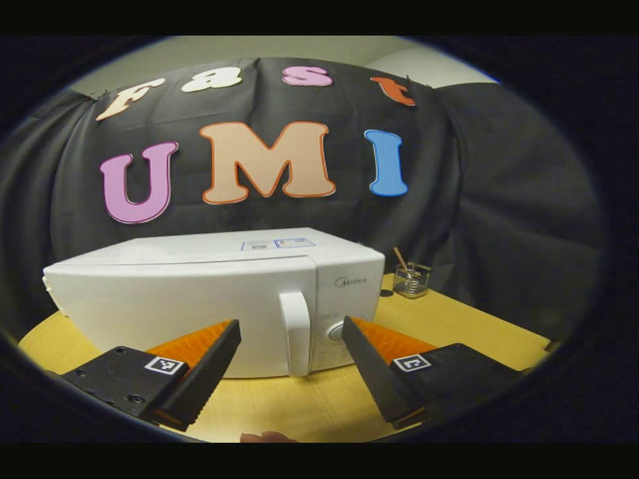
**Find the distance between the surface at x=421, y=260 and the camera.**
Seen from the camera, the surface at x=421, y=260 lies at a depth of 62.8 cm.

**Is the distance from the camera to the surface at x=423, y=149 greater than the distance to the surface at x=260, y=205? (Y/N)**
Y

**Check which of the surface at x=166, y=291 and the surface at x=313, y=324 is farther from the camera.**
Given the surface at x=166, y=291 and the surface at x=313, y=324, the farther one from the lens is the surface at x=313, y=324.

